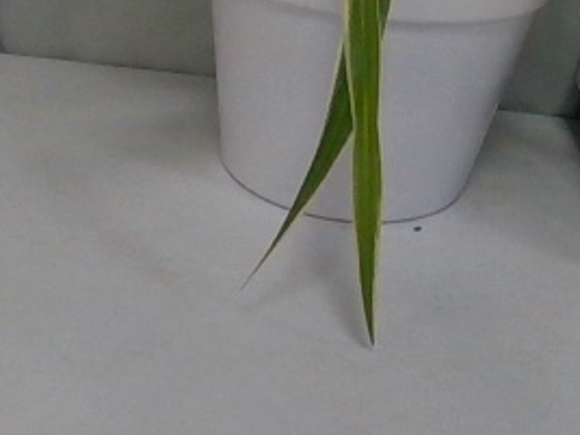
Q: Is the spot at (x=505, y=245) or is the spot at (x=373, y=401) the farther one from the camera?
Options: the spot at (x=373, y=401) | the spot at (x=505, y=245)
A: the spot at (x=505, y=245)
Q: Is the spot at (x=117, y=236) or is the spot at (x=511, y=204) the farther one from the camera?
Options: the spot at (x=511, y=204) | the spot at (x=117, y=236)
A: the spot at (x=511, y=204)
Q: Is the spot at (x=94, y=228) or is the spot at (x=7, y=33) the farther one from the camera?
Options: the spot at (x=7, y=33) | the spot at (x=94, y=228)
A: the spot at (x=7, y=33)
Q: How far into the scene is the spot at (x=537, y=314), counting from the camera?
Options: 12.9 cm | 22.8 cm | 40.0 cm | 70.3 cm
A: 40.0 cm
Q: distance from the spot at (x=94, y=228) to the spot at (x=537, y=314)?
Options: 59.7 cm | 35.9 cm | 99.4 cm | 21.5 cm
A: 21.5 cm
Q: Please estimate how far the spot at (x=511, y=204) lies from the spot at (x=117, y=236).
Options: 33.9 cm | 22.1 cm
A: 22.1 cm
Q: need distance the spot at (x=373, y=401) to the spot at (x=505, y=245)
Options: 7.2 cm | 15.5 cm | 3.4 cm | 1.6 cm
A: 15.5 cm
